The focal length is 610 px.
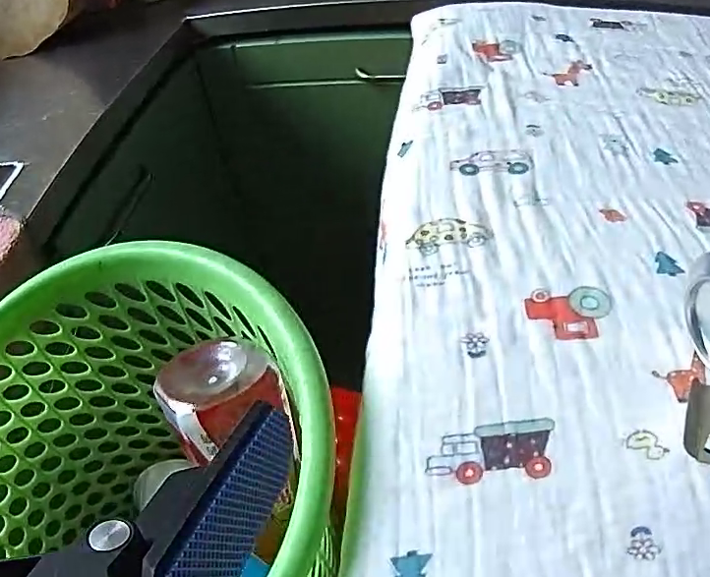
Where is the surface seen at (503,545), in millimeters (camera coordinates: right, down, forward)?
(56, 106, 228)

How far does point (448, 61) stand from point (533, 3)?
0.509 ft

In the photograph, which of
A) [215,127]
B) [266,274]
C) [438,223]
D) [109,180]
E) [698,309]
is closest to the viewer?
[698,309]

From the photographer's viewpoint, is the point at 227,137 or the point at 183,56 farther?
the point at 227,137

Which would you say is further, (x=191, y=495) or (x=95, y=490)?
(x=95, y=490)

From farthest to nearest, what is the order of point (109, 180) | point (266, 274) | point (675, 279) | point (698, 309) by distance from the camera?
point (266, 274) → point (109, 180) → point (675, 279) → point (698, 309)

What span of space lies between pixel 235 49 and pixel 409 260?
0.51 metres

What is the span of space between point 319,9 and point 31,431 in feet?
1.76

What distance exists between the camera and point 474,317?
12.04 inches

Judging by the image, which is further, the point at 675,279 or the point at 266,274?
the point at 266,274

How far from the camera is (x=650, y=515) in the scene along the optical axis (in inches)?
8.68

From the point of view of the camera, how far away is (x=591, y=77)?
44.5cm

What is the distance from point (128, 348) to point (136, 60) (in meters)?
0.38

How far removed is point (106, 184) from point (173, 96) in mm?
167

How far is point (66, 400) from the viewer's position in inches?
15.86

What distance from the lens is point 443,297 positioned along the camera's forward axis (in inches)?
12.55

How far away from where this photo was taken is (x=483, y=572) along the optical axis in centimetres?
22.2

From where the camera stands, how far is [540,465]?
24.8 centimetres

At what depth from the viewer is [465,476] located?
0.25m

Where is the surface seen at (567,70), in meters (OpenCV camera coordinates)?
(0.170, -0.181, 0.454)

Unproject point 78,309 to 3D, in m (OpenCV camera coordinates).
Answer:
(-0.189, 0.016, 0.381)

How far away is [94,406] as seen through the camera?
1.388 feet

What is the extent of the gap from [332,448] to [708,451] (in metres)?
0.17
